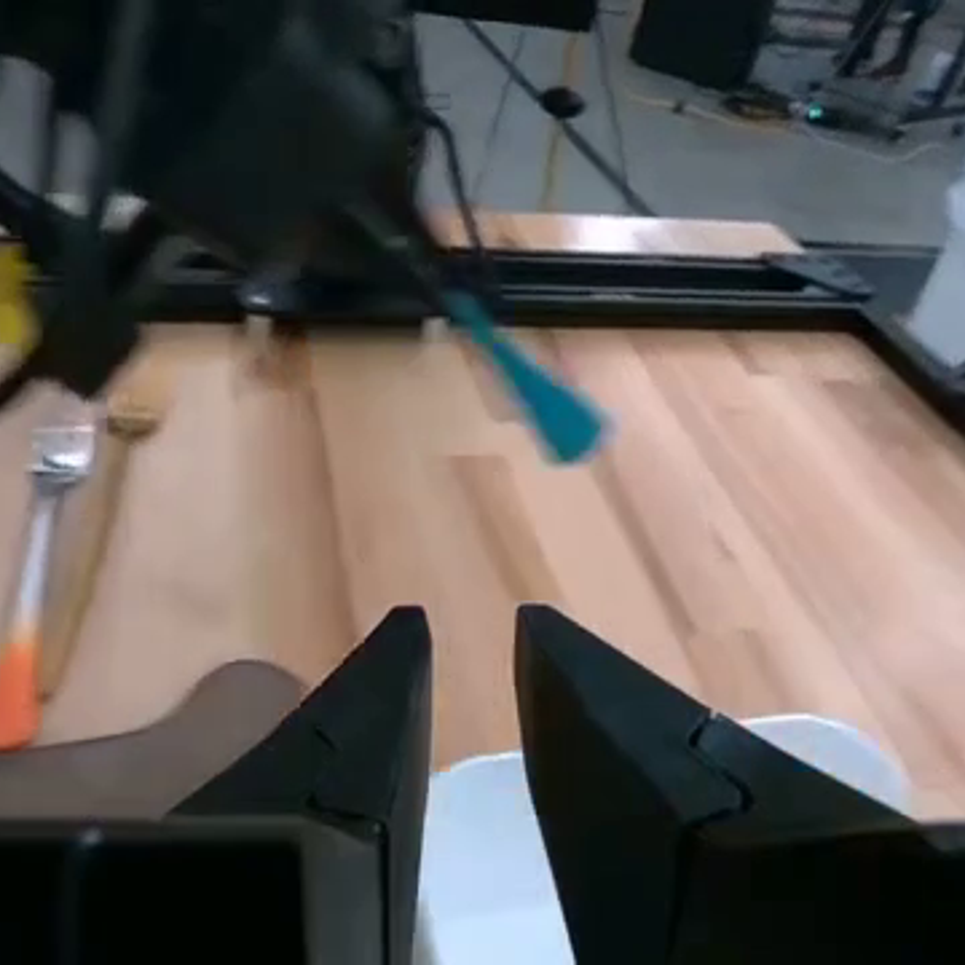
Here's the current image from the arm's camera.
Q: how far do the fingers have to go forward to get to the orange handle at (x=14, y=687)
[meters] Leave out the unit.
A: 0.176
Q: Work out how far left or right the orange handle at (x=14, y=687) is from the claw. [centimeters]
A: left 15.3
